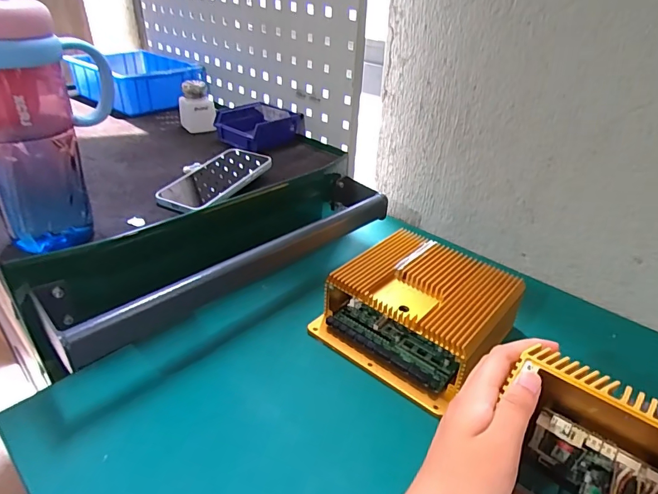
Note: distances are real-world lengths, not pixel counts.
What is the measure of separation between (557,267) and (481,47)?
1.043ft

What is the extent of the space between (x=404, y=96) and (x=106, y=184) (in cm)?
44.1

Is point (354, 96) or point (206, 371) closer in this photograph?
point (206, 371)

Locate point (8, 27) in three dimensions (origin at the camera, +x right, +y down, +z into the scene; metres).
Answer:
(-0.231, -0.159, 0.320)

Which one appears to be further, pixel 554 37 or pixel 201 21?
pixel 201 21

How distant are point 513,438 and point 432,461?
48 millimetres

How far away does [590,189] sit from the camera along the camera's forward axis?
0.53m

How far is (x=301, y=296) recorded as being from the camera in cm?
58.4

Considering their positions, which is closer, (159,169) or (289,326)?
(289,326)

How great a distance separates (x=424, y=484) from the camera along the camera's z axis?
244 millimetres

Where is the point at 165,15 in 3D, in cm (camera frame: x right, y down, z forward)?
(-32.8, -46.7, 88.0)

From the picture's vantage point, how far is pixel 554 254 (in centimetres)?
58.8

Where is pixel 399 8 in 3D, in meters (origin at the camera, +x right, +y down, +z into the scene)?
(0.102, -0.340, 0.609)

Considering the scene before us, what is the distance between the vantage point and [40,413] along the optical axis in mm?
408

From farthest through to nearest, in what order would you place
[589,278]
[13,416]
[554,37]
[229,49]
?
[229,49]
[589,278]
[554,37]
[13,416]

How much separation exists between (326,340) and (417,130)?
0.37 meters

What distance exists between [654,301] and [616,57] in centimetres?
30.2

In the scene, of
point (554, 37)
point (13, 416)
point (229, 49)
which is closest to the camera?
point (13, 416)

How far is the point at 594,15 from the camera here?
0.46 meters

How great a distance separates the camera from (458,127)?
2.039 ft

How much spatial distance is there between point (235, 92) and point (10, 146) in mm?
502

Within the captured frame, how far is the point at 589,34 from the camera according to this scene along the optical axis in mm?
472

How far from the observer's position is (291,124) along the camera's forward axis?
28.24 inches
